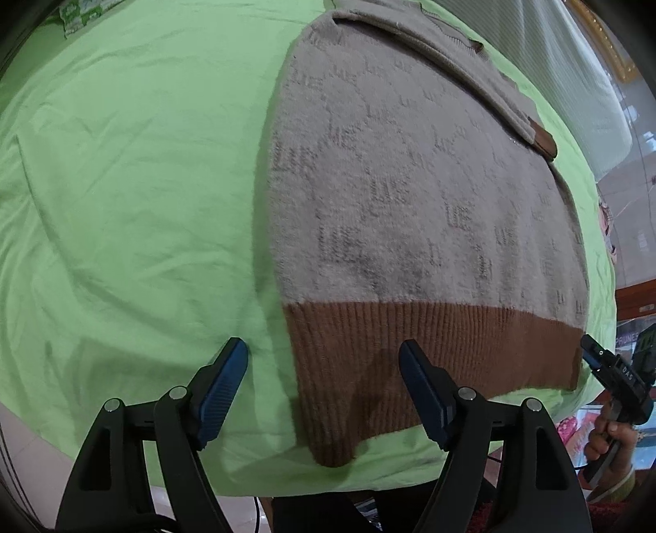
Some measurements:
### For this image, determine the depth of the brown ribbed hem @ (383, 342). A rough figure will do.
about 15 cm

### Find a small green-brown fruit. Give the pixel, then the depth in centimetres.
This photo doesn't show any small green-brown fruit.

### Point to a beige knit sweater, then give the depth in centimetres.
(410, 185), 17 cm

